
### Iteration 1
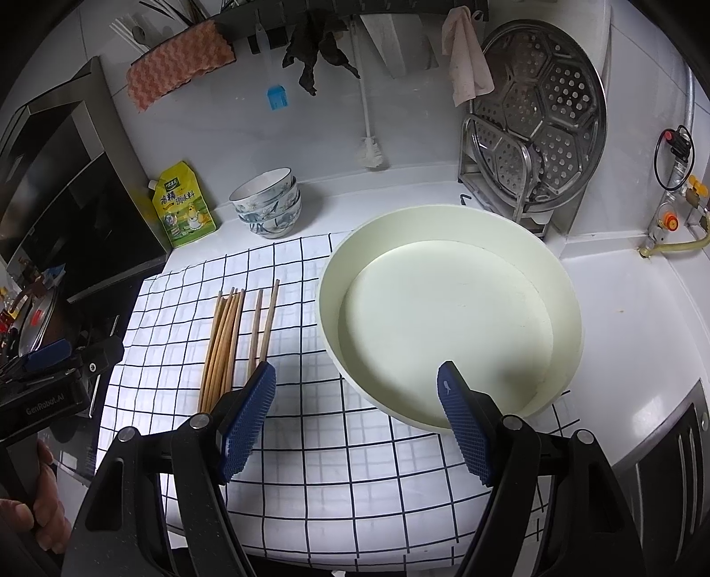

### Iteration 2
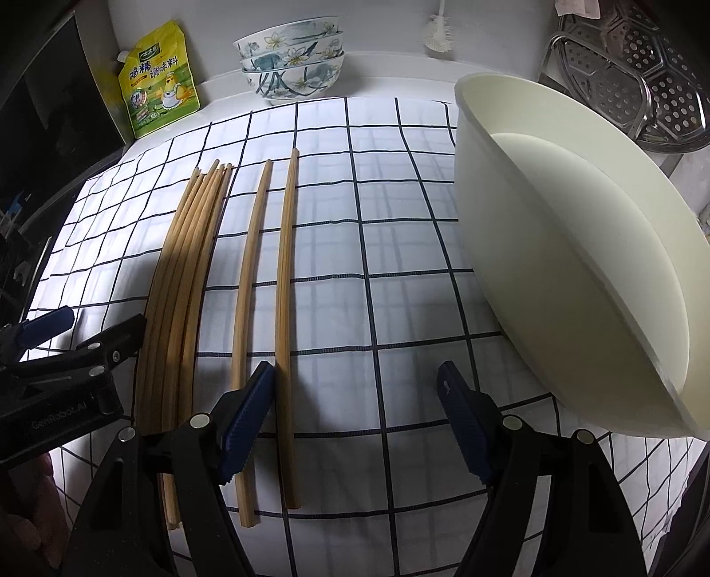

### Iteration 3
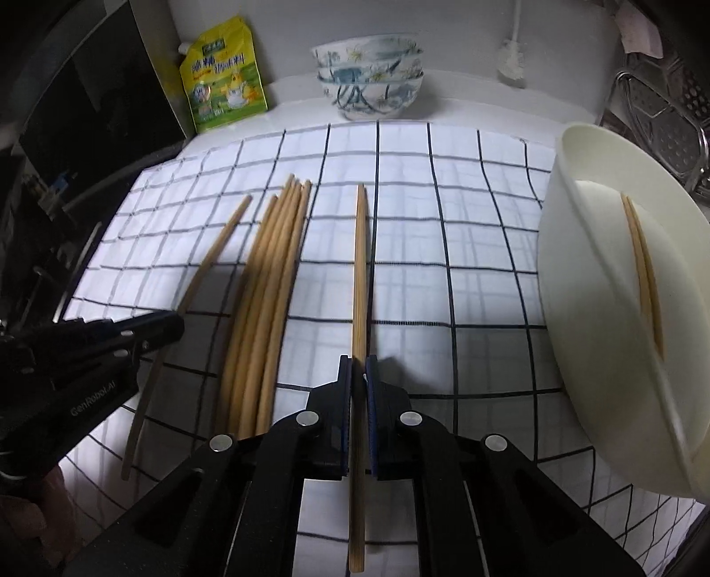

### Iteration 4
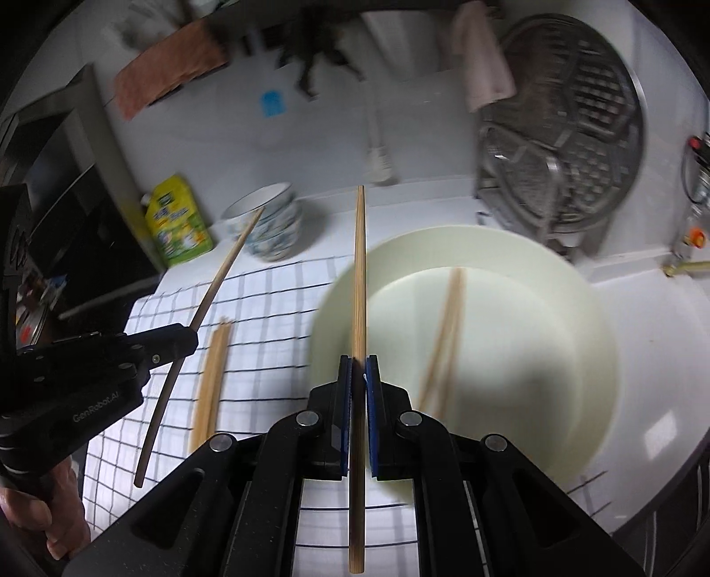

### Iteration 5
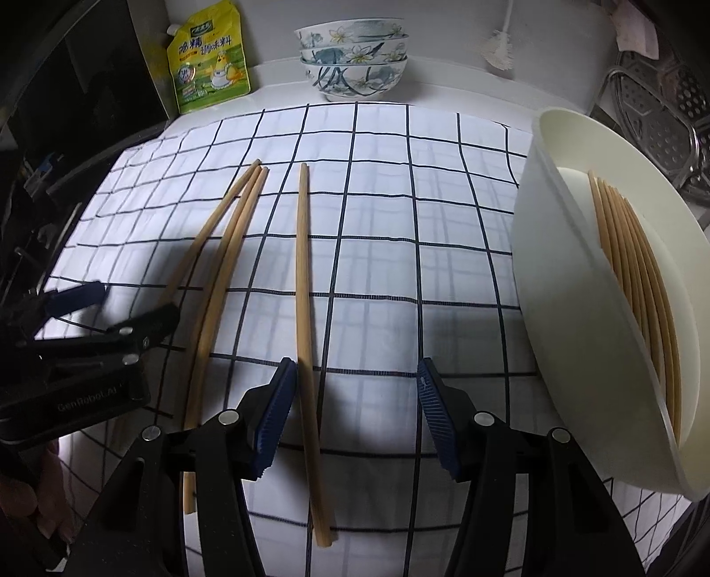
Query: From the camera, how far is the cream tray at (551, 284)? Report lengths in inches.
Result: 3.6
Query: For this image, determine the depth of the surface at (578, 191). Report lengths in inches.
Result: 6.0
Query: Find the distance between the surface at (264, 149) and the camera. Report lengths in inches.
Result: 7.9
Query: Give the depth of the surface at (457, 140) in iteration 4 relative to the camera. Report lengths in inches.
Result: 15.7
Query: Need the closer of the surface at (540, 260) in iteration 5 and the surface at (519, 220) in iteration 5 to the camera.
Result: surface at (540, 260) in iteration 5
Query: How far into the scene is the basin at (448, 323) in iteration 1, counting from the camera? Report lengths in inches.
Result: 11.5
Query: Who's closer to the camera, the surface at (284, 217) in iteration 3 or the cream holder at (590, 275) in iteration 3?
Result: cream holder at (590, 275) in iteration 3
